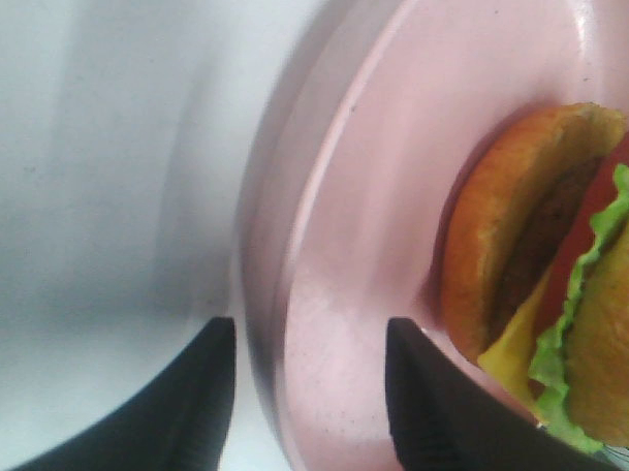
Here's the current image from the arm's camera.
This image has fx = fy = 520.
Locate the burger and estimate the distance from the camera (millimetres). Write "unknown" for anything that's not in the picture. [545, 291], 149 mm
What distance separates point [331, 274] from point [61, 467]? Answer in millimetres. 98 mm
How far is the pink plate located at [396, 198] from me, looking through this camera? Answer in millimetres. Write "unknown" for anything that's not in the picture. 163 mm
